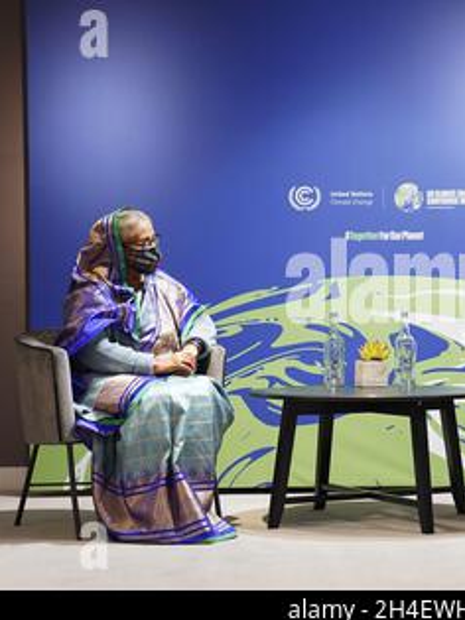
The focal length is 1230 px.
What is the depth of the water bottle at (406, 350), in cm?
484.0
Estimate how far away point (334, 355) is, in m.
4.863
